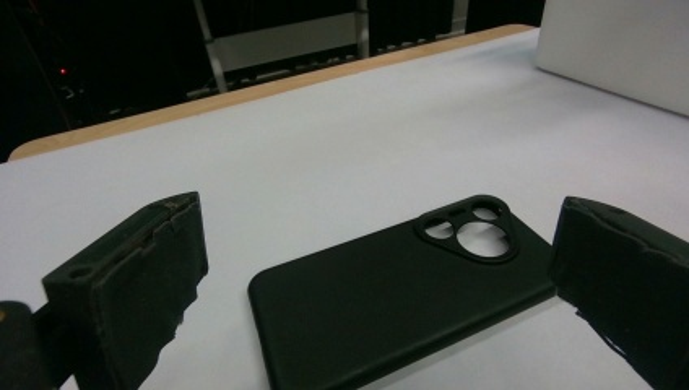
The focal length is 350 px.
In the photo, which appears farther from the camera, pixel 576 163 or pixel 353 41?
pixel 353 41

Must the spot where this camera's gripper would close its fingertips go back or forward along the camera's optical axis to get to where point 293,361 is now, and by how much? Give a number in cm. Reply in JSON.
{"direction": "forward", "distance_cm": 4.3}

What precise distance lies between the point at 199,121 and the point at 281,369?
302 mm

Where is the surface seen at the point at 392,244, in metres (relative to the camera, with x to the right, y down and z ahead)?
(0.028, 0.029, 0.207)

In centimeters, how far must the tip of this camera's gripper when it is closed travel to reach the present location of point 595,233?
5.8

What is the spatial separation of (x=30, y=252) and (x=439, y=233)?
10.70 inches

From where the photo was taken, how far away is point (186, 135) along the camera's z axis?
353 millimetres

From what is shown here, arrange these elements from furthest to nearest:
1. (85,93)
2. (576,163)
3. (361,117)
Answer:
(85,93)
(361,117)
(576,163)

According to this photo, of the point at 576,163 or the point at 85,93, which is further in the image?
the point at 85,93

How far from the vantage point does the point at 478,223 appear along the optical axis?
218 mm

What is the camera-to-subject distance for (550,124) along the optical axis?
324 millimetres

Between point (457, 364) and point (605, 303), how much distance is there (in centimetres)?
10.0

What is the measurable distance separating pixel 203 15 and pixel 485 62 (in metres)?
1.402

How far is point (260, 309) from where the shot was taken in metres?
0.178

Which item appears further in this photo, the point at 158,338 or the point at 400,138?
the point at 400,138

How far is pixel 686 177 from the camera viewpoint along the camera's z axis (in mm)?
252

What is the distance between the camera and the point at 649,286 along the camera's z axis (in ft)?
0.216

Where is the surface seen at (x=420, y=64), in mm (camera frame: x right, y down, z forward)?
(100, -174, 467)

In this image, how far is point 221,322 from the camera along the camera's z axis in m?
0.187

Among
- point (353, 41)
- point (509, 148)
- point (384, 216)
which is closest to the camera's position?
point (384, 216)

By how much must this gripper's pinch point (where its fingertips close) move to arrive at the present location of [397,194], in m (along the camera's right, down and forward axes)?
(0.029, -0.009, 0.146)

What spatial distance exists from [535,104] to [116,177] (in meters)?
0.400

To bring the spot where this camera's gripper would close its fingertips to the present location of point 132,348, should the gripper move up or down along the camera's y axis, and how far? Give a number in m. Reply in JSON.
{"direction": "down", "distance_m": 0.020}

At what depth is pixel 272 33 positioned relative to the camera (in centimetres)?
165.4

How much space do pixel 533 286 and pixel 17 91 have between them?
1.444 meters

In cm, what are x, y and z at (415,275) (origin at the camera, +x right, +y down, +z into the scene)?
(3.8, 4.3, 18.8)

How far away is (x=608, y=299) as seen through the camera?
7.5 centimetres
